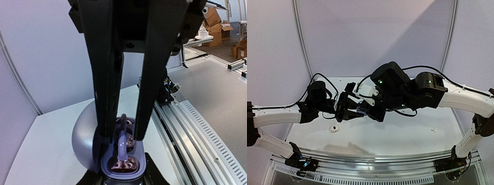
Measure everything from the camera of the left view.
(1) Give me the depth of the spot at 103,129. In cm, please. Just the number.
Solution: 6.8
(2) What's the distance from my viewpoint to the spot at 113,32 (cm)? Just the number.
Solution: 6.0
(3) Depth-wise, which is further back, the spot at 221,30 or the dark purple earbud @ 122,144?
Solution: spot at 221,30
